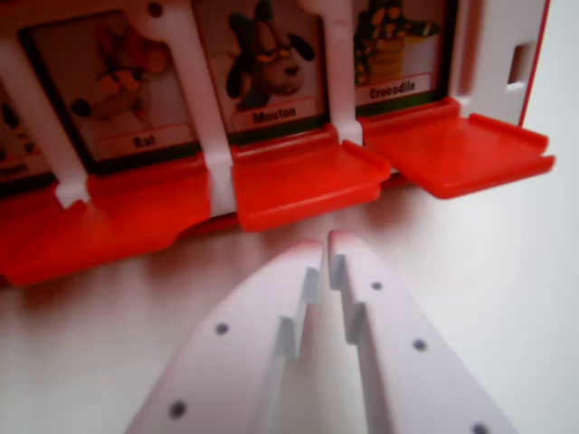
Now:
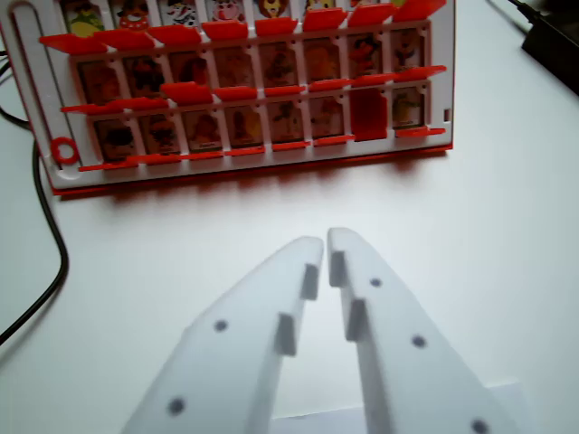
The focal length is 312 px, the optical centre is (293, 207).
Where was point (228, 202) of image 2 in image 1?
out of view
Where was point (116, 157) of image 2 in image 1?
out of view
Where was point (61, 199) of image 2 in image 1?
out of view
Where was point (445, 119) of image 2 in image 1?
[512, 77]
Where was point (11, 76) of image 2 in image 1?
out of view
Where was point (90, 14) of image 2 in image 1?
out of view
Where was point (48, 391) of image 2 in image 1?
out of view
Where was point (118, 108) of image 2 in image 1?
out of view
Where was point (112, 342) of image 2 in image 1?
out of view
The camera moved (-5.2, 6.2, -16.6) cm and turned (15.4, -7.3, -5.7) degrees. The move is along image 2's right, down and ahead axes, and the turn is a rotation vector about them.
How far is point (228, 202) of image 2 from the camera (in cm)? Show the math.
Same point in image 1: out of view, so can't triangulate
Depth by eye: about 23.7 cm
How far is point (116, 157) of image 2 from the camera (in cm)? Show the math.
Same point in image 1: out of view, so can't triangulate
Depth by eye: about 23.8 cm
